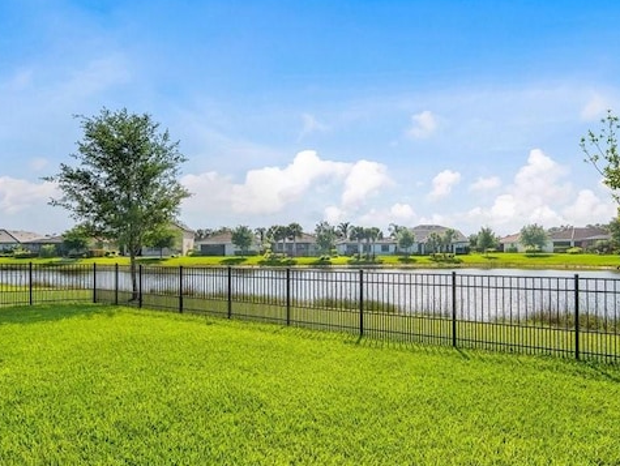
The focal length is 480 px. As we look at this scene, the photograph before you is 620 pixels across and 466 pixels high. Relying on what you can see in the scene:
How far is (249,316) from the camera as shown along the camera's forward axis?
1223 centimetres

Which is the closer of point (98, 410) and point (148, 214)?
point (98, 410)

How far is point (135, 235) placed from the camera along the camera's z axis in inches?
758

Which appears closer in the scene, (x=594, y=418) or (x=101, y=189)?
(x=594, y=418)

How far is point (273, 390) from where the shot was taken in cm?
597

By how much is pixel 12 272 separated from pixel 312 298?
1281 centimetres

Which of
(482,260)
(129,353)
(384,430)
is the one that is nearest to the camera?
(384,430)

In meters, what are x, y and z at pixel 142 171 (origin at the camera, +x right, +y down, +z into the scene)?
(-6.49, -2.38, 19.10)

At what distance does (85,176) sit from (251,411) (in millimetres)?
16591

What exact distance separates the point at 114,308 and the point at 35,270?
6126 millimetres

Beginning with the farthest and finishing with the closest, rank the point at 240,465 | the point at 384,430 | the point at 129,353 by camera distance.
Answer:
the point at 129,353
the point at 384,430
the point at 240,465

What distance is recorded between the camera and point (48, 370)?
7189mm

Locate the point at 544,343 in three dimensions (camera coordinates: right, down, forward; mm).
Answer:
(4785, 2263, 9497)

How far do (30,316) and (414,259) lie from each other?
179 feet

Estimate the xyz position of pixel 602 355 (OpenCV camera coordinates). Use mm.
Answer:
(4756, 1999, 7537)

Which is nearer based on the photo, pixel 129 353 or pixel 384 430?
pixel 384 430

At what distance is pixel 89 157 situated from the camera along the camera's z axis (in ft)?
62.5

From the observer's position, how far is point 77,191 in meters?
19.3

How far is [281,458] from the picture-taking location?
402cm

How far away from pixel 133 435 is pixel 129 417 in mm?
526

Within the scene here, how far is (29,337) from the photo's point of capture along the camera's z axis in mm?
9847

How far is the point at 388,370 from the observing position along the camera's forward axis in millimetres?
7007

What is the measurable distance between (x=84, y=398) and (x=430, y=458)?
4.08 m
